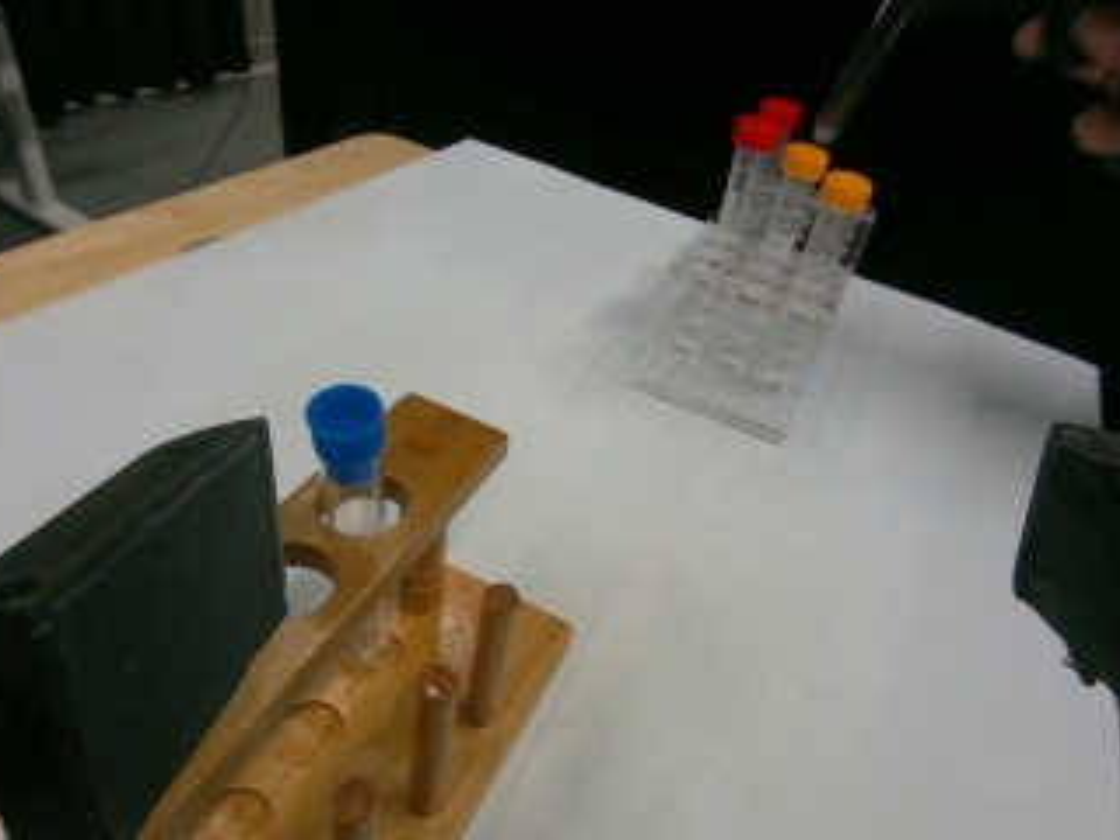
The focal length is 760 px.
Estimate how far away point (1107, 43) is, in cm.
31.4
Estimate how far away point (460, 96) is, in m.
1.32
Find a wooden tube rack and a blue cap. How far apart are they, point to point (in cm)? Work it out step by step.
Wooden tube rack: at (306, 750), depth ≈ 21.2 cm
Blue cap: at (344, 411), depth ≈ 16.6 cm
Gap across the image ≈ 9.8 cm
Depth gap = 21.2 - 16.6 = 4.6 cm
Total distance = √(gap across the image² + depth gap²) = √(9.8² + 4.6²) = 10.8 cm
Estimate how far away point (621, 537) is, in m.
0.32
